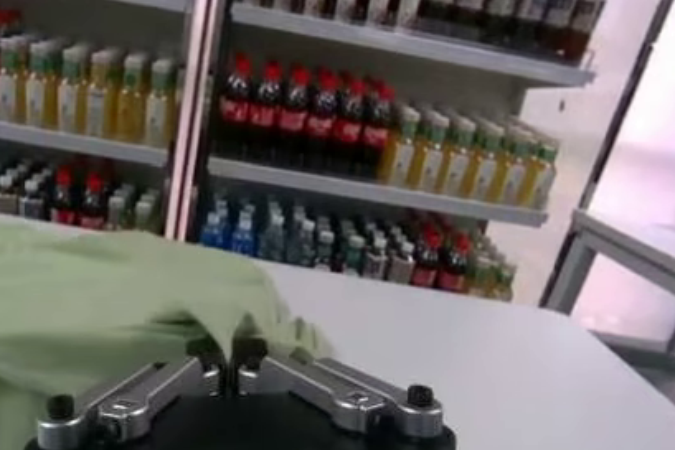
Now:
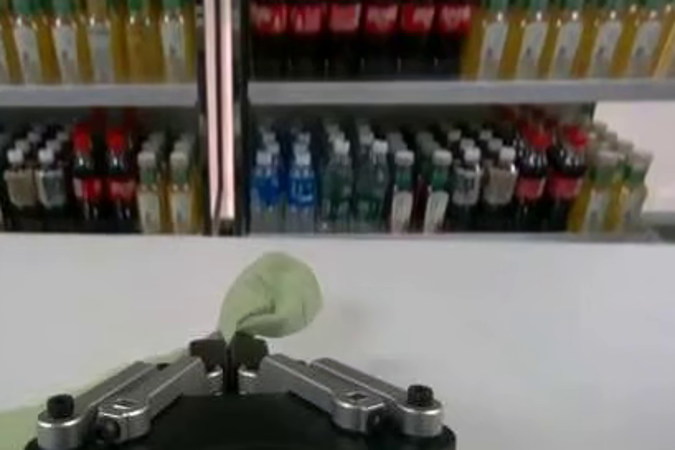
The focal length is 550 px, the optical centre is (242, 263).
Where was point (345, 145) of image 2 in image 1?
[280, 219]
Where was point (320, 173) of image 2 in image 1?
[258, 239]
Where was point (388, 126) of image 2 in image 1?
[320, 211]
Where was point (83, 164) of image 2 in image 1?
[62, 197]
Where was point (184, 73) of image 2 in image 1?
[159, 140]
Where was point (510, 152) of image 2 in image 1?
[410, 246]
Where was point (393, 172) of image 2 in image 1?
[317, 247]
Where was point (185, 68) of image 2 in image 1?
[161, 136]
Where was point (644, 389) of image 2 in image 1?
[362, 335]
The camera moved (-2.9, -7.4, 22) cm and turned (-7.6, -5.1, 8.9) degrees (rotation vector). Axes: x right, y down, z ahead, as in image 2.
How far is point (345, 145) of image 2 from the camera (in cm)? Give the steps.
Match in image 1: (280, 219)
Lens distortion: small
With the camera's turn undone = (280, 219) rotated by (7.6, 5.1, -8.9) degrees = (317, 134)
Disparity in x = 317 − 345 = -28 px
Pixels from centre = 317 − 242 = 75 px
Depth = (focal length × move right − pixels from centre × move ahead) ÷ disparity = (550 × (-2.9) − 75 × 22) ÷ (-28) = (-1595 − 1650) ÷ (-28) = -3245 ÷ (-28) = 115.9 cm
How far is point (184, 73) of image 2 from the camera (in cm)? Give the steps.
Match in image 1: (159, 140)
Lens distortion: small
With the camera's turn undone = (159, 140) rotated by (7.6, 5.1, -8.9) degrees = (182, 74)
Disparity in x = 182 − 184 = -2 px, too small to triangulate
Estimated depth ≈ 108.5 cm
